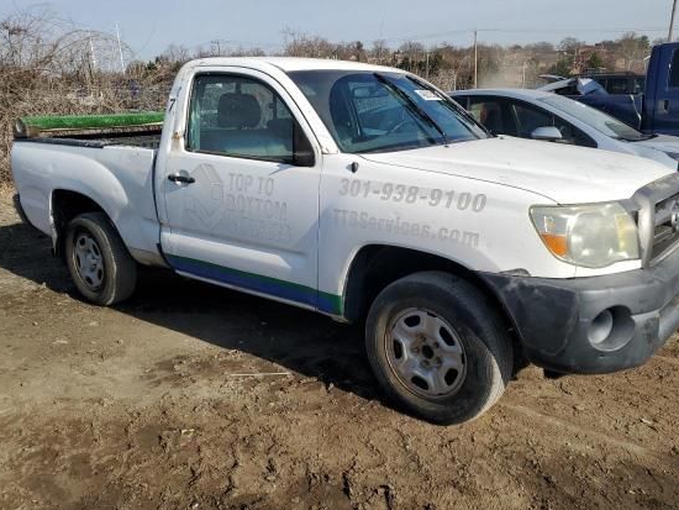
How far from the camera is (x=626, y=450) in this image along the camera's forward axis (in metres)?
3.10

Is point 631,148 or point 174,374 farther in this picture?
point 631,148

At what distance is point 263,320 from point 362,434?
177 cm

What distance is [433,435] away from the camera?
327cm

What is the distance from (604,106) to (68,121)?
6642 millimetres

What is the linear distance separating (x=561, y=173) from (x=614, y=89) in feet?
40.0

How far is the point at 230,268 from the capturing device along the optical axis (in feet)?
13.3

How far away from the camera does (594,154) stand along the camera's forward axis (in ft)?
12.2

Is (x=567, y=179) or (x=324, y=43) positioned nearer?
(x=567, y=179)

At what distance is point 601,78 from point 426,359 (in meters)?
12.3

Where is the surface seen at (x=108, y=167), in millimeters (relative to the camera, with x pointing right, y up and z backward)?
(-1702, 647, -4771)

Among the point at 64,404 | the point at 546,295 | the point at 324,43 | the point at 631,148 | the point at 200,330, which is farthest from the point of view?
the point at 324,43

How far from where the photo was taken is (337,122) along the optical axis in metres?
3.65

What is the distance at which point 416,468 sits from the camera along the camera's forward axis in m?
3.01

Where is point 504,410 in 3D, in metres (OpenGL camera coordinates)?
(0.89, -0.84, -3.48)

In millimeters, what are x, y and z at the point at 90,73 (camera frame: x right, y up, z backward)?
(-4194, 3065, -10902)

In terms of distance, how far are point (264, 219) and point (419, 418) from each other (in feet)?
4.63

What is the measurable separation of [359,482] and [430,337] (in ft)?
2.54

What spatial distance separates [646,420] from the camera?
3338 millimetres

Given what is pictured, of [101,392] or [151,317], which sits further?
[151,317]

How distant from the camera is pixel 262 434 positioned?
3.34 m

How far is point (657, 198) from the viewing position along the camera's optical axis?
315 cm

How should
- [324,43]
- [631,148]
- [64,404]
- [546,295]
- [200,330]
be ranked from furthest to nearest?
[324,43] → [631,148] → [200,330] → [64,404] → [546,295]
